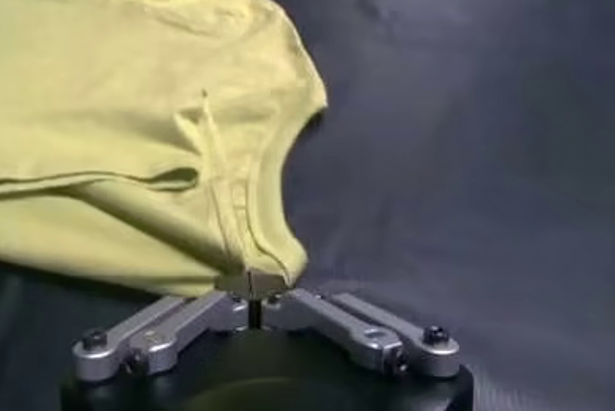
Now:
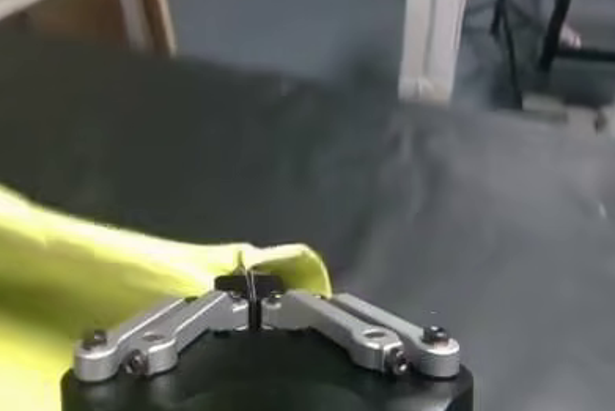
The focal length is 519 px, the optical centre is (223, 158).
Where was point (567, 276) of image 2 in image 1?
[353, 55]
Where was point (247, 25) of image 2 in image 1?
out of view
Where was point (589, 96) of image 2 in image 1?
hidden
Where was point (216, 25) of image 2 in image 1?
out of view
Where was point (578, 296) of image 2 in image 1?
[360, 66]
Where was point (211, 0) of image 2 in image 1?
out of view
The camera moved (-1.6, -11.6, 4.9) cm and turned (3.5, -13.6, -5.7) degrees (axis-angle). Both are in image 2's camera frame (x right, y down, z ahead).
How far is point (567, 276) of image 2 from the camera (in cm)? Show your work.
In image 1: (353, 55)
Lens distortion: small
With the camera's turn undone = (353, 55) rotated by (-3.5, 13.6, 5.7) degrees = (502, 100)
Shift in y = 100 − 276 = -176 px
Pixels from centre = 100 − 158 = -58 px
Depth = (focal length × move down − pixels from centre × move ahead) ÷ shift = (519 × (-11.6) − (-58) × 4.9) ÷ (-176) = (-6020.4 − (-284.2)) ÷ (-176) = -5736.2 ÷ (-176) = 32.6 cm
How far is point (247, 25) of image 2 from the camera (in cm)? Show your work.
In image 1: out of view, so can't triangulate
Estimated depth ≈ 269.0 cm
